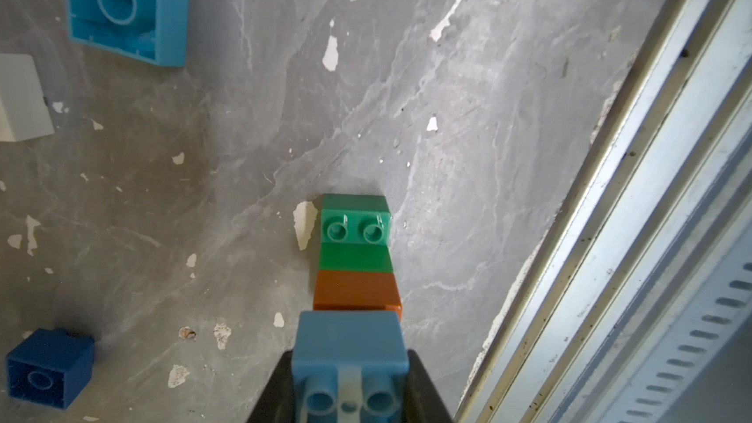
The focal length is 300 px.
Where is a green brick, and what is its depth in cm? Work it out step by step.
Position in the image: (355, 215)
Endpoints: (321, 218), (390, 220)
Apparent size = √((390 − 321)² + (220 − 218)²) = 69 px
Physical size ≈ 3.1 cm
Depth = focal length × physical size / apparent size = 300 × 3.1 / 69 = 13.5 cm
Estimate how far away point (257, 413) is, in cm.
6.8
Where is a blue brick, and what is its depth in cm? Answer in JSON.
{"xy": [51, 362], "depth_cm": 16.1}
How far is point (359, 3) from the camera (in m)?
0.12
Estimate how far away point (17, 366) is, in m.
0.16
